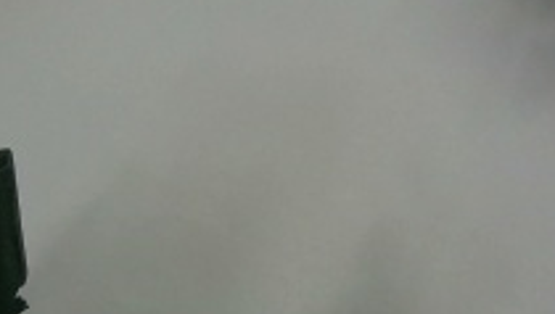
range to point [241, 151]: 8.3 inches
range to point [360, 262]: 7.4 inches
range to point [17, 125]: 8.2 inches
range to point [392, 225]: 7.7 inches
